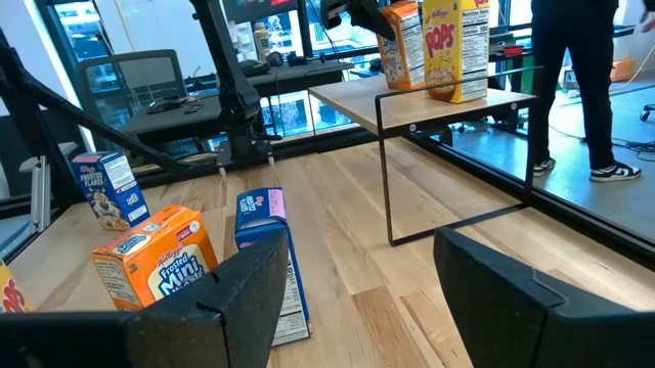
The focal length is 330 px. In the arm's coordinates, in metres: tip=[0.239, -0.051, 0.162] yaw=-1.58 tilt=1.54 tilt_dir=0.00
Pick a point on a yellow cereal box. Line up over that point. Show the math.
Yellow cereal box: pixel (455, 18)
Where the gripper would land: below the picture
Gap right in the picture ~ 0.130 m
Gap up in the picture ~ 0.314 m
Picture right, in the arm's axes = (cos(yaw), sin(yaw)) = (cos(-1.58), sin(-1.58)) = (-0.009, -1.000)
Picture up, in the arm's axes = (-sin(yaw), cos(yaw)) = (1.000, -0.009)
Move = gap right * picture right + gap up * picture up = 0.130 * (-0.009, -1.000) + 0.314 * (1.000, -0.009) = (0.313, -0.133) m
Target = tip + move = (0.239, -0.051) + (0.313, -0.133) = (0.552, -0.184) m
Length of the move = sqrt(0.313**2 + (-0.133)**2) = 0.340 m
Lined up before moving (within 0.02 m)? 0.340 >= 0.02, so no
